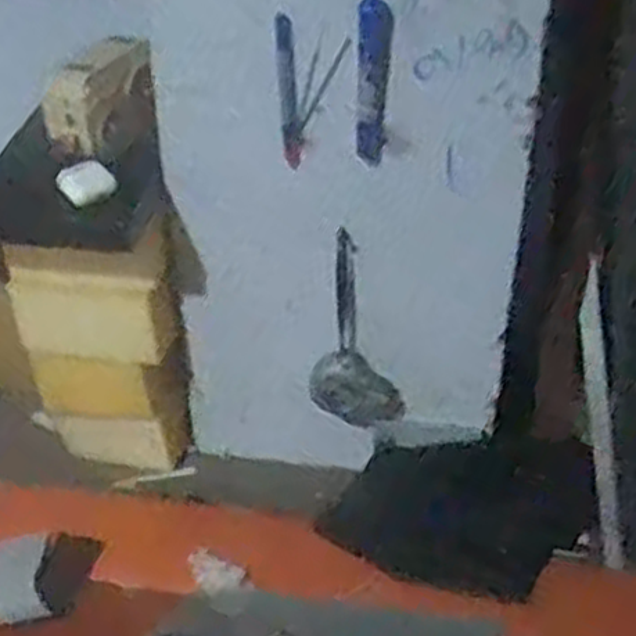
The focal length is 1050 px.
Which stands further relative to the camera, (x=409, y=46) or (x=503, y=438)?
(x=503, y=438)

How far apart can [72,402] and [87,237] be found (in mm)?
176

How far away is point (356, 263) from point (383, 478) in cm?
27.1

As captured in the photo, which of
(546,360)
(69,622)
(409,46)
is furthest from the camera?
(546,360)

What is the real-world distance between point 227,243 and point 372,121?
193 mm

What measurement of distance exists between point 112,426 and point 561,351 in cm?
46.0

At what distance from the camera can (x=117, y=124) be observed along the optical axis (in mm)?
945

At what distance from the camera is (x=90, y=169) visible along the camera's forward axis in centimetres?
88.5

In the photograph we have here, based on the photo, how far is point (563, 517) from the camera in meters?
1.103

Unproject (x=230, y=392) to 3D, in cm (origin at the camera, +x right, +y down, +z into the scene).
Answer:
(-9.1, 7.8, 108.6)

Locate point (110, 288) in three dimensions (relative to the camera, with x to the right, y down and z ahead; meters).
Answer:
(-0.194, -0.027, 0.979)

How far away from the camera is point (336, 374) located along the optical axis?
1042 mm

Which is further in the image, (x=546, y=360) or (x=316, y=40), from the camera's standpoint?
(x=546, y=360)

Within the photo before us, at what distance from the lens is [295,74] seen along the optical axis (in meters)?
0.876

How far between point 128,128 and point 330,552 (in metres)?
0.438

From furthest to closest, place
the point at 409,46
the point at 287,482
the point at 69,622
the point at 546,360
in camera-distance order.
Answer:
1. the point at 287,482
2. the point at 546,360
3. the point at 69,622
4. the point at 409,46

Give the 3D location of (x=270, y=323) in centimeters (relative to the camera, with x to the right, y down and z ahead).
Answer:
(-4.6, 0.6, 102.6)

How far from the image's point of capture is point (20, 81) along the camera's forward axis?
43.15 inches

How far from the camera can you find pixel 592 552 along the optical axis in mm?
1098

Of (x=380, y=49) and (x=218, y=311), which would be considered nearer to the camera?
(x=380, y=49)

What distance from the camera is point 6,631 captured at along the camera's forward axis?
36.50 inches

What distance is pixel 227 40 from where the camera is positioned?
922 mm

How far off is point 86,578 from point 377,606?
0.279 metres
